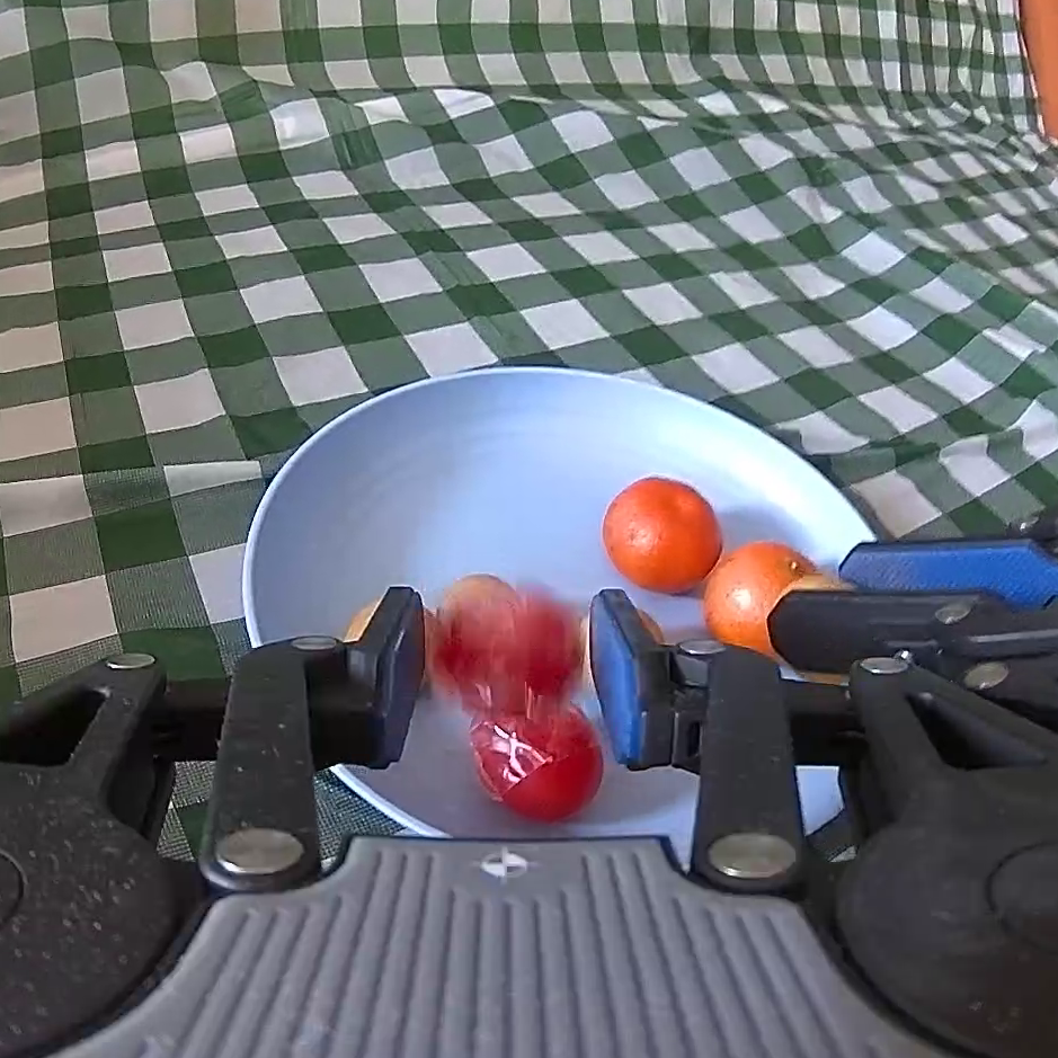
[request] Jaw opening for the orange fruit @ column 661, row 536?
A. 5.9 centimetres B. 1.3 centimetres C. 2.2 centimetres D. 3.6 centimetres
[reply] D.
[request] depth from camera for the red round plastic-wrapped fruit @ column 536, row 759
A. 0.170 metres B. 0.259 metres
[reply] A.
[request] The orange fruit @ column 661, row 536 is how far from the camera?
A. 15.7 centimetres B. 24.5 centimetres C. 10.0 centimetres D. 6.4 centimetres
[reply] B.
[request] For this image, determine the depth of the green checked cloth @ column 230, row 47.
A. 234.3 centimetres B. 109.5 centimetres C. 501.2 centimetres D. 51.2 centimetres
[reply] D.
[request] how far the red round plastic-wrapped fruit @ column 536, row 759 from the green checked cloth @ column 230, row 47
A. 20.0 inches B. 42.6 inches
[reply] A.
